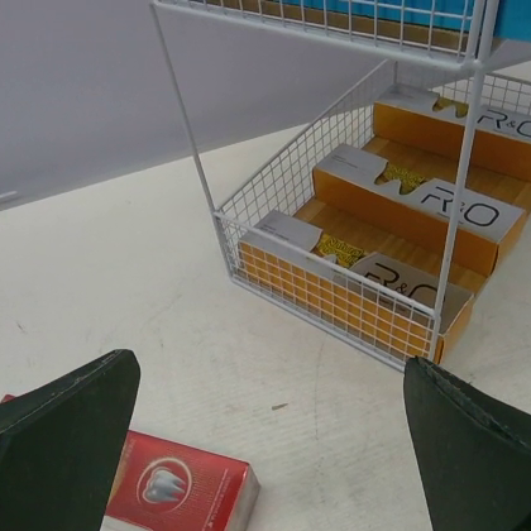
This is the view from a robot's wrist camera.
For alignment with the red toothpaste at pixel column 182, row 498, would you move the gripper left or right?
left
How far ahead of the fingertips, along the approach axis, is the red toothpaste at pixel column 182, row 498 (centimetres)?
about 1.8 centimetres
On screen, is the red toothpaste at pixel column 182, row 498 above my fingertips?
no
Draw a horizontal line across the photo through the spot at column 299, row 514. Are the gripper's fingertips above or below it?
above
